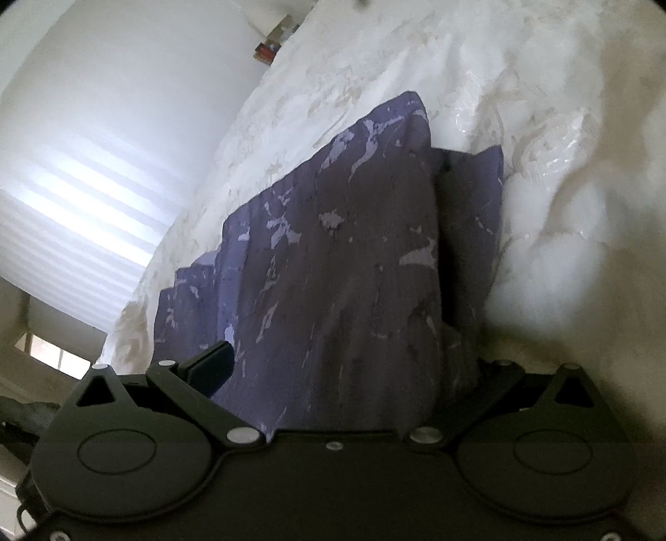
point (103, 464) z-depth (cm) = 3.9
farther object (point (81, 383) | point (83, 203)) = point (83, 203)
point (125, 367) depth from viewpoint (cm) = 50.5
closer: point (211, 92) or point (215, 422) = point (215, 422)
sensor-to-point (105, 205) distance (cm) = 120.4
